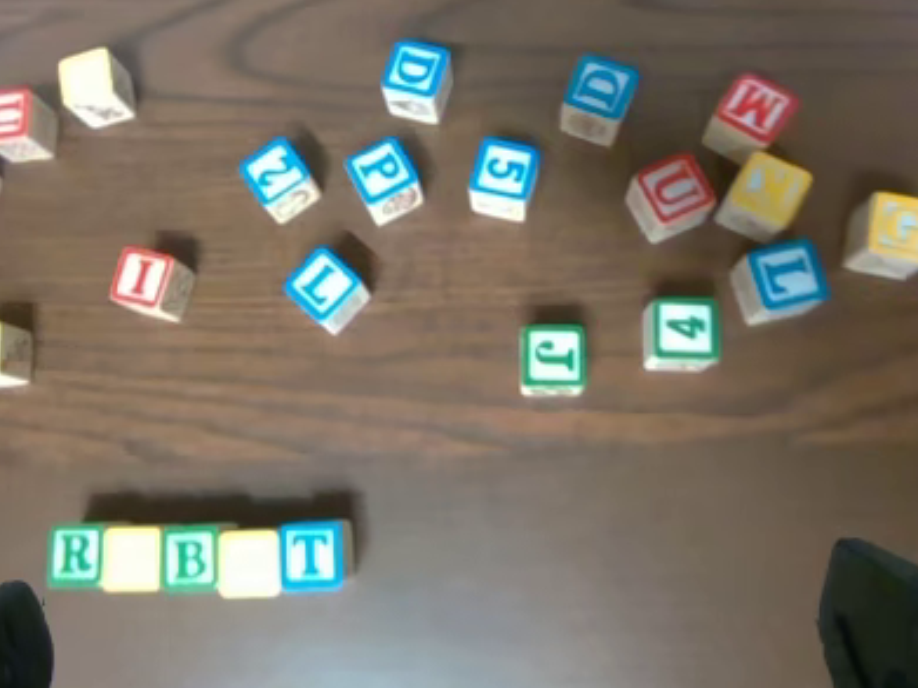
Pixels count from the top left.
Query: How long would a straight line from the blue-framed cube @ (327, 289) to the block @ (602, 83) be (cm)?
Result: That's roughly 17.7 centimeters.
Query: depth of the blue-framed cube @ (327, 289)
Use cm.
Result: About 38.9 centimeters.
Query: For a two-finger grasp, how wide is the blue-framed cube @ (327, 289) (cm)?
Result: Just about 3.6 centimeters.
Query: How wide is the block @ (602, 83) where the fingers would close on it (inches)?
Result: Best guess: 1.2 inches.
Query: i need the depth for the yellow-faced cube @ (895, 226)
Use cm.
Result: 36.1 centimeters from the camera.
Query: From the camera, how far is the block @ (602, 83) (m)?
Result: The depth is 0.392 meters.
